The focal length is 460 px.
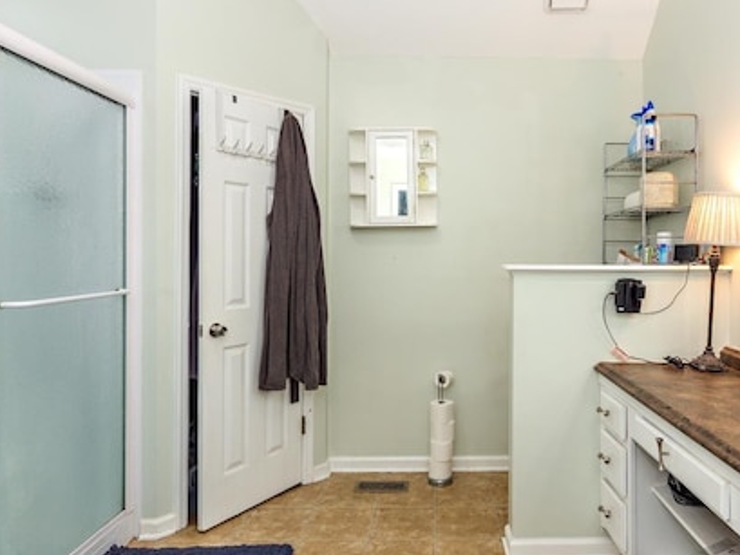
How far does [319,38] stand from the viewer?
111 inches

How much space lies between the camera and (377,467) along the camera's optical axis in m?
2.98

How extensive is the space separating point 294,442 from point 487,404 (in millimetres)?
1168

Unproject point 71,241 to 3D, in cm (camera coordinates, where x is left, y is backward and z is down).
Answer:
(115, -204, -15)

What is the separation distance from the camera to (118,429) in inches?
92.5

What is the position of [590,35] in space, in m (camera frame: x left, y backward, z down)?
(-1.35, -2.56, -1.47)

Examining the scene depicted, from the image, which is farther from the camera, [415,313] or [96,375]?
[415,313]

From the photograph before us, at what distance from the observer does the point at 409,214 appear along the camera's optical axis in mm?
2802

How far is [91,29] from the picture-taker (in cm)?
229

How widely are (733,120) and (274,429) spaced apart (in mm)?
2696

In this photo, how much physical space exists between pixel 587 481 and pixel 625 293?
822mm

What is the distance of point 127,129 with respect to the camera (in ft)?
7.52

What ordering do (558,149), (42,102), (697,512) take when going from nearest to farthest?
(697,512) → (42,102) → (558,149)

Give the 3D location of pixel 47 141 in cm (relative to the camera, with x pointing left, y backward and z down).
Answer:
(116, -189, -51)

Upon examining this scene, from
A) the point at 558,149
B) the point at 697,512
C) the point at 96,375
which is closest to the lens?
the point at 697,512

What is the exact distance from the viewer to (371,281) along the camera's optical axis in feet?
9.74

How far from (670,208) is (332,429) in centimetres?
235

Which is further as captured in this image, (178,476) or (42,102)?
(178,476)

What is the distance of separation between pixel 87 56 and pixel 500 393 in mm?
2792

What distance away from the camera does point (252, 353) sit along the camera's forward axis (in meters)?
2.57

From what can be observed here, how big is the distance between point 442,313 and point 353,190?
37.4 inches

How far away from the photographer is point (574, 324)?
1864 mm

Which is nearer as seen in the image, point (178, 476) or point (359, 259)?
point (178, 476)
